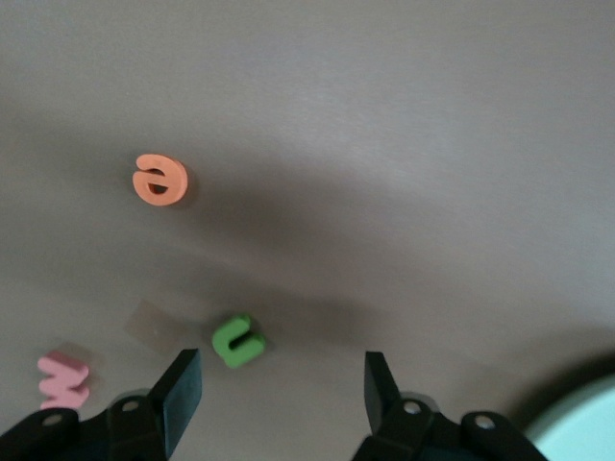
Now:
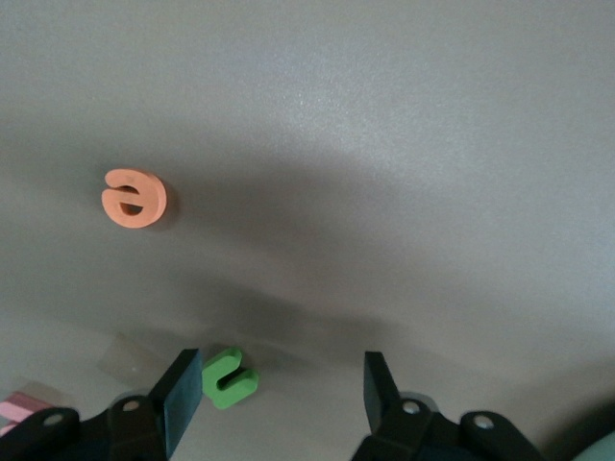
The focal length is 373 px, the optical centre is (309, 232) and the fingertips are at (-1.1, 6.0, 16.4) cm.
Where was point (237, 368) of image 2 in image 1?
[247, 331]
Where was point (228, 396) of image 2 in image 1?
[238, 356]
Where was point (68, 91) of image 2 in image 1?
[106, 87]
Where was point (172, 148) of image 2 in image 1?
[193, 137]
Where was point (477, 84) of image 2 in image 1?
[458, 85]
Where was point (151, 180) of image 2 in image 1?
[175, 164]
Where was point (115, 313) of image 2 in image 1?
[140, 281]
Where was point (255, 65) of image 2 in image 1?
[266, 66]
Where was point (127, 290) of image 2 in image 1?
[151, 261]
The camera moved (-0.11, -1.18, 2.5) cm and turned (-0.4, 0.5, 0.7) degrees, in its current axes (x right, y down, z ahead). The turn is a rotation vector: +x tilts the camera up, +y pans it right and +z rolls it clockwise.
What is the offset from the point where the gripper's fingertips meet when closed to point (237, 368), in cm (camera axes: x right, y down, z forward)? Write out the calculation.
In image 1: (247, 331)
Lens distortion: small
With the camera's turn undone = (247, 331) rotated by (0.4, -0.5, -0.7) degrees = (245, 329)
Shift in y = 329 - 368 = -39 px
Pixels from centre = 329 - 232 = 97 px
Depth = (focal length × move down - pixels from centre × move ahead) / shift = (373 × (-1.18) - 97 × 2.5) / (-39) = (-440.14 - 242.5) / (-39) = -682.64 / (-39) = 17.5 cm
Right of the camera = (x - centre x) × depth / focal length = (237 - 309) × 17.5 / 373 = -3.4 cm
Down from the camera = (y - centre y) × depth / focal length = (368 - 232) × 17.5 / 373 = 6.4 cm
Offset = (right, down, depth) - fingertips = (-3.4, 6.4, 17.5) - (-1.1, 6.0, 16.4) = (-2.3, 0.4, 1.1) cm
Between the fingers? maybe
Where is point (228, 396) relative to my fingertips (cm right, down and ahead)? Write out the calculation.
In image 1: (238, 356)
Lens distortion: small
With the camera's turn undone = (238, 356) rotated by (0.4, -0.5, -0.7) degrees = (236, 354)
Shift in y = 354 - 396 = -42 px
Pixels from centre = 354 - 232 = 122 px
Depth = (focal length × move down - pixels from centre × move ahead) / shift = (373 × (-1.18) - 122 × 2.5) / (-42) = (-440.14 - 305) / (-42) = -745.14 / (-42) = 17.7 cm
Right of the camera = (x - centre x) × depth / focal length = (228 - 309) × 17.7 / 373 = -3.8 cm
Down from the camera = (y - centre y) × depth / focal length = (396 - 232) × 17.7 / 373 = 7.8 cm
Offset = (right, down, depth) - fingertips = (-3.8, 7.8, 17.7) - (-1.1, 6.0, 16.4) = (-2.7, 1.8, 1.3) cm
Between the fingers? no
